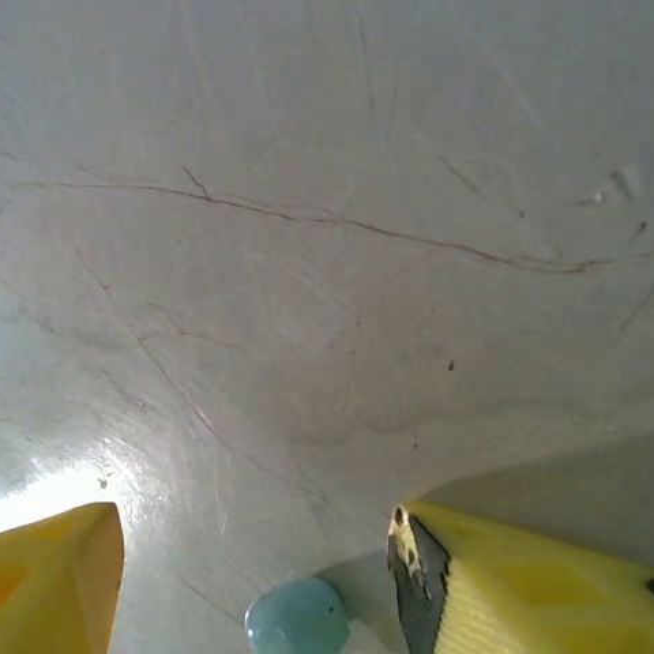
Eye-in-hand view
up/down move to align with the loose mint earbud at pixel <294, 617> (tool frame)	2 cm down.
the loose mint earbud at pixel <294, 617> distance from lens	10 cm.
